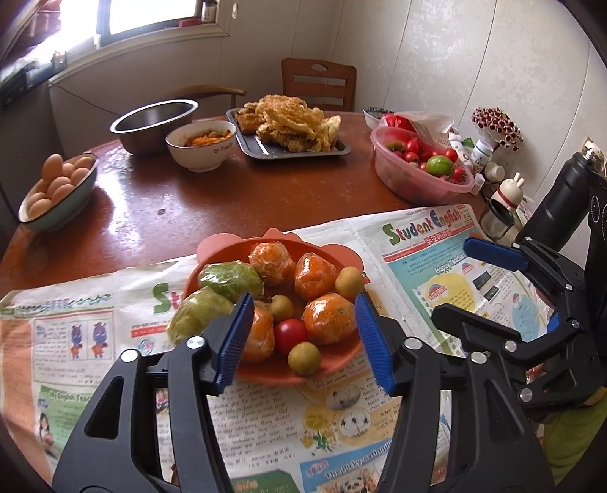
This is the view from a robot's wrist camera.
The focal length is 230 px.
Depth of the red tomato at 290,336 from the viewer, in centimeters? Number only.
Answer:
16.7
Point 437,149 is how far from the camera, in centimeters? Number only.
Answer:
40.4
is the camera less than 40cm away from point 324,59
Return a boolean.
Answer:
false
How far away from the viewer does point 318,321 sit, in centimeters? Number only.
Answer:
16.6
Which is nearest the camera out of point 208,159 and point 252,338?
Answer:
point 252,338
